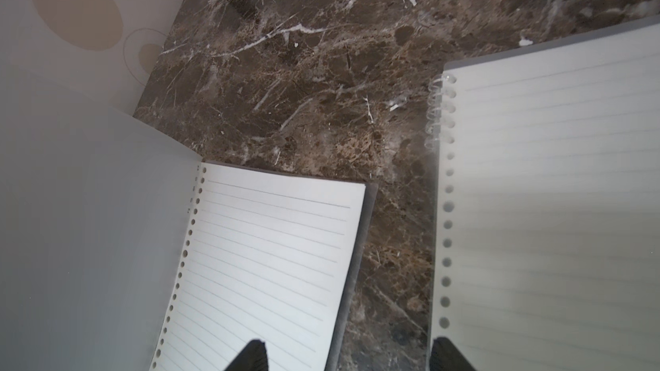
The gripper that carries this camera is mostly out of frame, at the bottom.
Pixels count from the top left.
Q1. So if I just push forward from here, do I pass within 5 cm of the top lined page at (584, 258)?
A1. No.

Q2. How far does the hand need to go straight ahead to be even with the top lined page at (584, 258)? Tell me briefly.
A2. Roughly 3.2 cm ahead of the tips.

